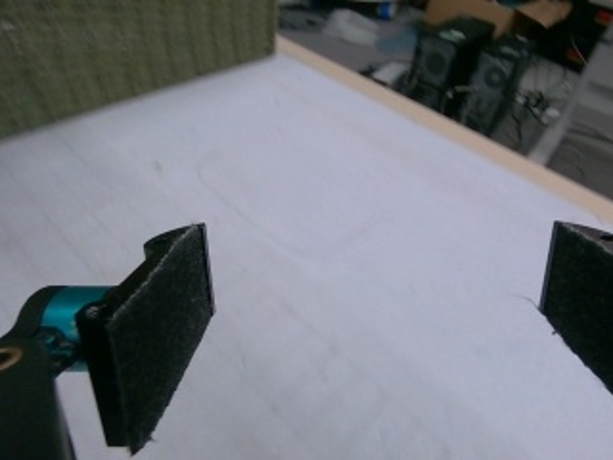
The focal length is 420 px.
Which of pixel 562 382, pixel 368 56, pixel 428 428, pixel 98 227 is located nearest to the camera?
pixel 428 428

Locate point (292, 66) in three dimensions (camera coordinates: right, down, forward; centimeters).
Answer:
(-1.7, -20.1, 51.2)

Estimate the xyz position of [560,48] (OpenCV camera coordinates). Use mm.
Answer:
(1486, -1062, 2328)

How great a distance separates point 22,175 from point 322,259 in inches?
9.39

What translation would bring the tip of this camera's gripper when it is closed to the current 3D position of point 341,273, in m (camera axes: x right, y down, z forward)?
(0.008, 0.023, 0.171)

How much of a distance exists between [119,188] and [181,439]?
0.198 m

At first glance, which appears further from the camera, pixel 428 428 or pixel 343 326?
pixel 343 326

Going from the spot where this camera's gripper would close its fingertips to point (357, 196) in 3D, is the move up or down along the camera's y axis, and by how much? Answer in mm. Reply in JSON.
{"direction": "up", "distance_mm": 34}

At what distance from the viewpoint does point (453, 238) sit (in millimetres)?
314

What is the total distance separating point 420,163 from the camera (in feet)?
1.256

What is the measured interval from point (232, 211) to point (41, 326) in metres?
0.249

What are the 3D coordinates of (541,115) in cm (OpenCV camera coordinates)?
(110.2, -53.6, 187.8)

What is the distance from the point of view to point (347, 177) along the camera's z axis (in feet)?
1.177

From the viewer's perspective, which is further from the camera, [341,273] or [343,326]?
[341,273]

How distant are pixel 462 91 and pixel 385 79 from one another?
0.307 metres

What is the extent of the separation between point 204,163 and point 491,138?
1657 millimetres

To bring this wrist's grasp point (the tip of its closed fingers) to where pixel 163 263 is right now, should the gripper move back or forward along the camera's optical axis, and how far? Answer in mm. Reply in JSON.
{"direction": "back", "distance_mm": 33}

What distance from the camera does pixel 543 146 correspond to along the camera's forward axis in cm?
158.5

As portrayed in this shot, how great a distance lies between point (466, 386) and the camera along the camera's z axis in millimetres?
229

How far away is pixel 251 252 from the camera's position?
29.0 centimetres

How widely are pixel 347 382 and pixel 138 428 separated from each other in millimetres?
173

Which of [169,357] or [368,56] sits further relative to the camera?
[368,56]

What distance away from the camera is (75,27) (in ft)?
1.149

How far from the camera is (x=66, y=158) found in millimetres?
347

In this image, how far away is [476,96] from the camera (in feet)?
5.255

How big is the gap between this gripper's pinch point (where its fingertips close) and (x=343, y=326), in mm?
150

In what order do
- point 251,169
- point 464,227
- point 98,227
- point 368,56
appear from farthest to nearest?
point 368,56, point 251,169, point 464,227, point 98,227
